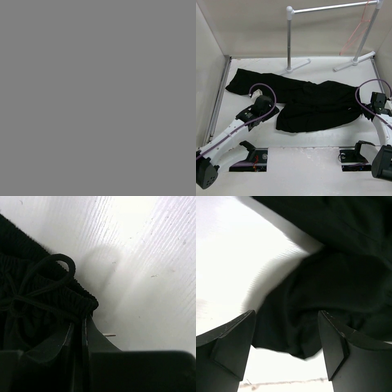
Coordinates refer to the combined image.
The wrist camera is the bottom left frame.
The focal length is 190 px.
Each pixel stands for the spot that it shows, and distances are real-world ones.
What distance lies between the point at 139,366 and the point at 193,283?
16.2 centimetres

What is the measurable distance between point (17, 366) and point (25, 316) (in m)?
0.157

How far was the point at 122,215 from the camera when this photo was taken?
0.170 metres

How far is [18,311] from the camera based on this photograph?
0.573 feet

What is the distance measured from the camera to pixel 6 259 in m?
0.177

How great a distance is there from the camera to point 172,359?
3.4 centimetres

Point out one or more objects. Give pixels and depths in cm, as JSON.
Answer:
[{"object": "drawstring bow", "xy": [37, 284], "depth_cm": 16.8}]

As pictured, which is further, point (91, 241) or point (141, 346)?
point (141, 346)

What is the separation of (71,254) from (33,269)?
0.046 meters

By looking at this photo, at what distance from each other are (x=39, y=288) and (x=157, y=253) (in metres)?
0.112

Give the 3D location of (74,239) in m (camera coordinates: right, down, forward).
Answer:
(-0.025, -0.056, 0.190)

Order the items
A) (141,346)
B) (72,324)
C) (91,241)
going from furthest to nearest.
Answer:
(141,346) → (91,241) → (72,324)

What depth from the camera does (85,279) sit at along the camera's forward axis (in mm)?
200

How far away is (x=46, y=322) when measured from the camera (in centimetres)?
17.3

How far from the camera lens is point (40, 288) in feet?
0.539

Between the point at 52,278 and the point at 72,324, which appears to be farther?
the point at 52,278

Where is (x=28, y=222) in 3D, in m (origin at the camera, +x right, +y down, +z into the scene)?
(-0.076, -0.079, 0.197)

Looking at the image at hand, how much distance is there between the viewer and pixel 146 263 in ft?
0.583
